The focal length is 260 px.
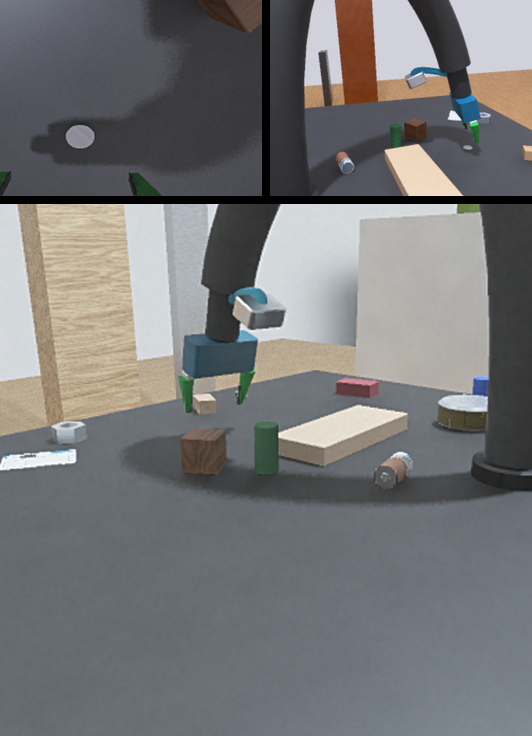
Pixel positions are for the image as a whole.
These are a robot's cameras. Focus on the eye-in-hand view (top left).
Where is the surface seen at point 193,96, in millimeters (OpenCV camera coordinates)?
(42, -1, 190)

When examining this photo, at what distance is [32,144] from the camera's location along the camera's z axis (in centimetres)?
18.8

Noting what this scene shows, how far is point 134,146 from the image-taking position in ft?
0.666

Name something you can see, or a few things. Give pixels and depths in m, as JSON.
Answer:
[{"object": "coin", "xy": [80, 136], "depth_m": 0.189}]

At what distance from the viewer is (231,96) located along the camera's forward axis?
0.195 m

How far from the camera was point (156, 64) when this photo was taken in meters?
0.174

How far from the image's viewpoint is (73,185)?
0.699ft

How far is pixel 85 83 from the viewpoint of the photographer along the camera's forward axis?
172 mm

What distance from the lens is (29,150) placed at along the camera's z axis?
19.0cm

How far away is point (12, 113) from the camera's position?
0.569 ft
